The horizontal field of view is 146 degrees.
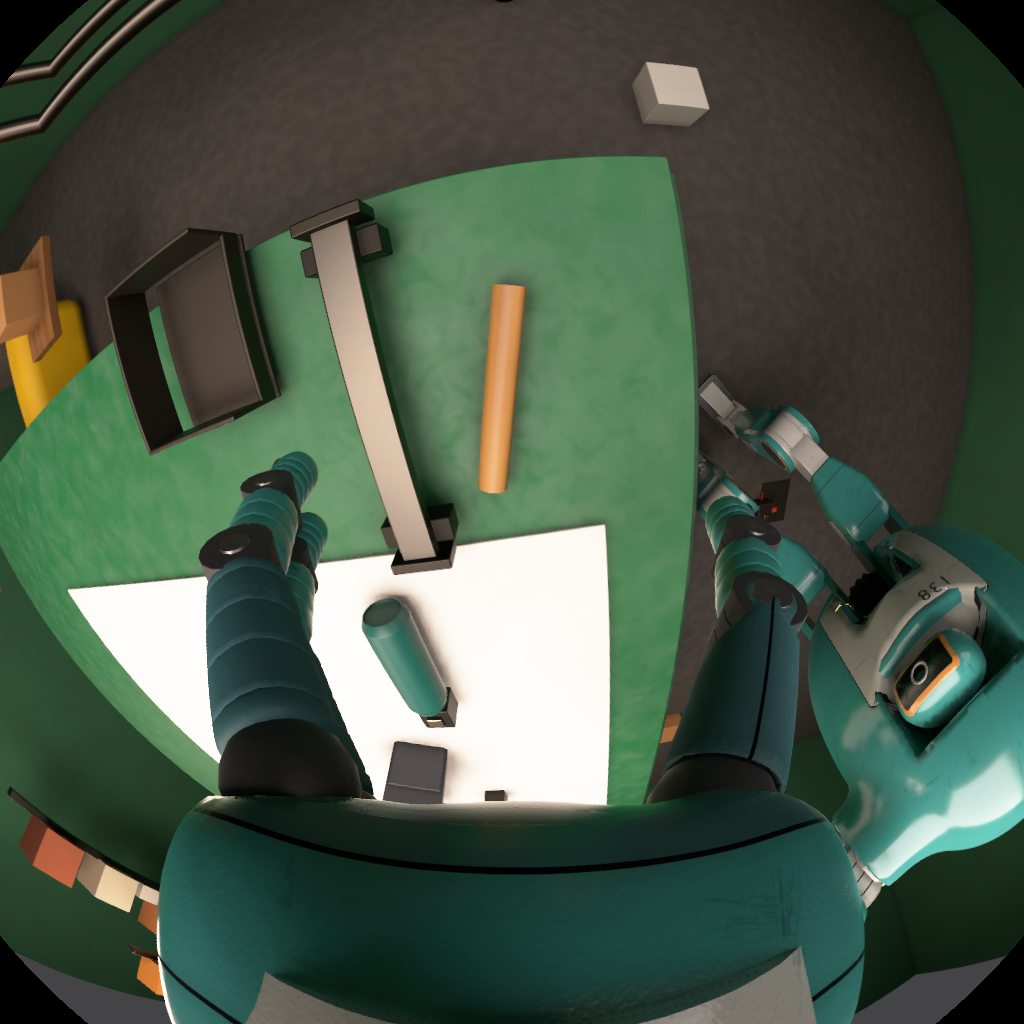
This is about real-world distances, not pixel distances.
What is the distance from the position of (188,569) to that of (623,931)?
654mm

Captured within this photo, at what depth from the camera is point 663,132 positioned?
0.676 m

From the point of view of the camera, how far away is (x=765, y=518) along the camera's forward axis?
119.2cm

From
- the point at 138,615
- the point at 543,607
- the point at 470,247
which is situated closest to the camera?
the point at 470,247

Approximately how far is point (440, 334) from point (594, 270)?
0.467ft

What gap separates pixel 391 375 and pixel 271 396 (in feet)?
0.379

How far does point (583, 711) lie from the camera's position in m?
0.568

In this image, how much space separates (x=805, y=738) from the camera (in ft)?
7.417

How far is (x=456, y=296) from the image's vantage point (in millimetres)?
301

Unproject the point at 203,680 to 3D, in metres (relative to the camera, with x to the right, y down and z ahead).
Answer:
(-0.619, 0.338, 0.587)

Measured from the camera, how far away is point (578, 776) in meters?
0.702

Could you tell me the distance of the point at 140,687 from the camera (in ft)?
2.205

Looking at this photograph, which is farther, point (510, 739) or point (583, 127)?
point (583, 127)

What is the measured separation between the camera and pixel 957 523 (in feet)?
3.640

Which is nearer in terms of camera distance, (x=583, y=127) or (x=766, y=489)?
(x=583, y=127)

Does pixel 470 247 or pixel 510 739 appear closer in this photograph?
pixel 470 247

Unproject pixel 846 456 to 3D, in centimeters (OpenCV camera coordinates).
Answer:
(125.5, -20.8, 112.7)

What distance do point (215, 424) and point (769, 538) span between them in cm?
36.3

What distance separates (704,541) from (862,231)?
1284 millimetres

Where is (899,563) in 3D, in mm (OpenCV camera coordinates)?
(525, 70, 359)

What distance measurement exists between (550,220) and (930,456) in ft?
6.746

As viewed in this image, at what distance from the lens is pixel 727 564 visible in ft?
0.313

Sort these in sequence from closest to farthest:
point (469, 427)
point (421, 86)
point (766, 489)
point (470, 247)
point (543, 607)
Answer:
point (470, 247)
point (469, 427)
point (543, 607)
point (421, 86)
point (766, 489)
